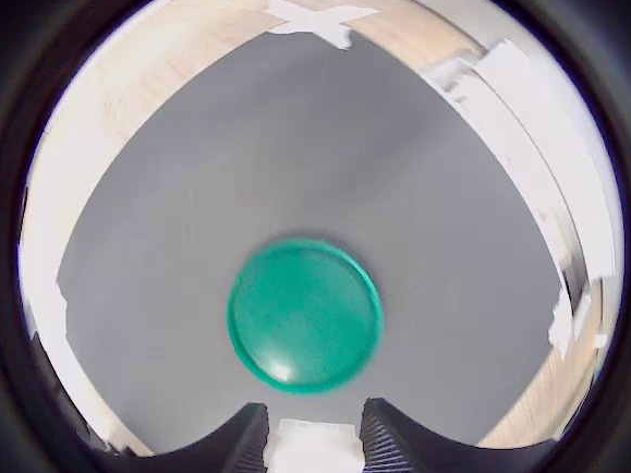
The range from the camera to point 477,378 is 17.1 centimetres.
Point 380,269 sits 17.2 centimetres from the camera.
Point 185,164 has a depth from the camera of 17.0 centimetres.
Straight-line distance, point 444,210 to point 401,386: 11.4 centimetres.
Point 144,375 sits 15.6 centimetres from the camera.
